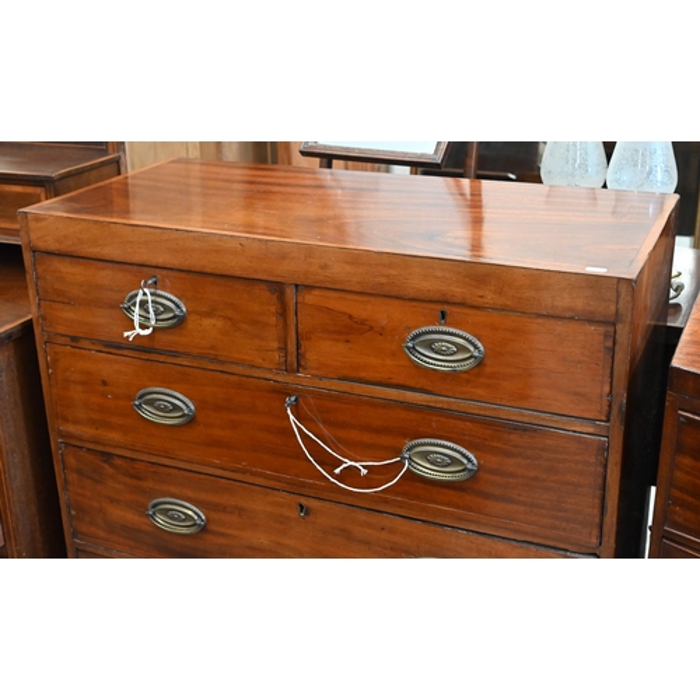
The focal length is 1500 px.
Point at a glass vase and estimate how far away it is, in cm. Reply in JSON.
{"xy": [643, 167], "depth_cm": 277.2}
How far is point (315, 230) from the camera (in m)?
2.388
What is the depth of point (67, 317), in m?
2.565
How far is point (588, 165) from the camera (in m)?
2.850
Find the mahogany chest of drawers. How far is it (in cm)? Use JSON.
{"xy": [350, 361], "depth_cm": 236.6}
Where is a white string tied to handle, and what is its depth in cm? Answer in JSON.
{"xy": [340, 458], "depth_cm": 242.4}
